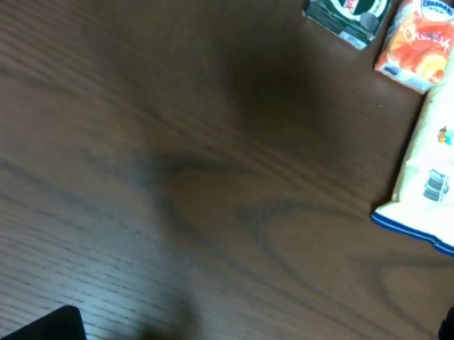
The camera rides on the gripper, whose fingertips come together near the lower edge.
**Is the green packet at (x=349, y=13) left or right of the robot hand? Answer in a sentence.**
I'm going with right.

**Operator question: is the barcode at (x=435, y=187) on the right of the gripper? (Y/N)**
Y.

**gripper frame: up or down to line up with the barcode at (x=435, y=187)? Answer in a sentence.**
You'd move down.

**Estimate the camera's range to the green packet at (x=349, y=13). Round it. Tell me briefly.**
Depth: 11 inches.

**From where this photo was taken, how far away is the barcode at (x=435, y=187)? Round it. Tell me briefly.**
Somewhere near 12 inches.

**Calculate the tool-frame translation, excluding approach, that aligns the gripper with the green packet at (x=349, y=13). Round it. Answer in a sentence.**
Shift 3 inches right and 3 inches up.

